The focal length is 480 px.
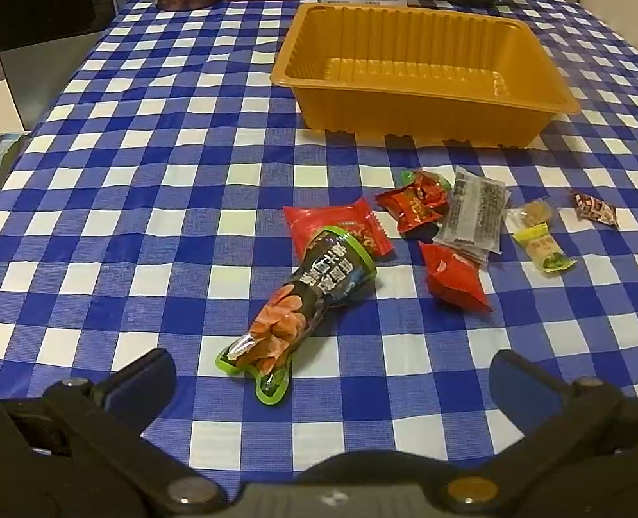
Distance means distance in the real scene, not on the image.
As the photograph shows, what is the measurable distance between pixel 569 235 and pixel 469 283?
132 millimetres

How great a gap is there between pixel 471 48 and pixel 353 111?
0.220 m

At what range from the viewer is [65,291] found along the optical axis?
303 mm

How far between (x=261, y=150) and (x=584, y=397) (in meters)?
0.369

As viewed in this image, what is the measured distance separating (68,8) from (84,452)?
3.309 feet

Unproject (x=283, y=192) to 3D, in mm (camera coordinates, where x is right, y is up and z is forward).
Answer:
(-29, 53, 379)

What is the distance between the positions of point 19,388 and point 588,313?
15.08 inches

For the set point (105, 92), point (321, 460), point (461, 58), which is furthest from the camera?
point (461, 58)

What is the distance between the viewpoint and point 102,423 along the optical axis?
0.251ft

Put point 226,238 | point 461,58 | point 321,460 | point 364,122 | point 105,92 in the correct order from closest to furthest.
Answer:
point 321,460, point 226,238, point 364,122, point 105,92, point 461,58

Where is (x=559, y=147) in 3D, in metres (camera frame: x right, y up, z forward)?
(0.241, 0.110, 0.429)

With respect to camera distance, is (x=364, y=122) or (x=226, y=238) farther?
(x=364, y=122)

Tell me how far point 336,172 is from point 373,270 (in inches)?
4.92

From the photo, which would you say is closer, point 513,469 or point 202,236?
point 513,469

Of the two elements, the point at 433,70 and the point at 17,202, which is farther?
the point at 433,70

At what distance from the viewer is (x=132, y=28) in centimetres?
60.2

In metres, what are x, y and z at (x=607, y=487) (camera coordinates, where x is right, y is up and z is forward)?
(0.041, -0.034, 0.054)

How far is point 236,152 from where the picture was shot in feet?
1.345

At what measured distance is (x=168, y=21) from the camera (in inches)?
24.28

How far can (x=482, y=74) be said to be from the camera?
20.47 inches

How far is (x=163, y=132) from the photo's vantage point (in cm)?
42.8

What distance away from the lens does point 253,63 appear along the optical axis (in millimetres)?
524

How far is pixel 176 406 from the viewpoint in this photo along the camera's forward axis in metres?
0.255
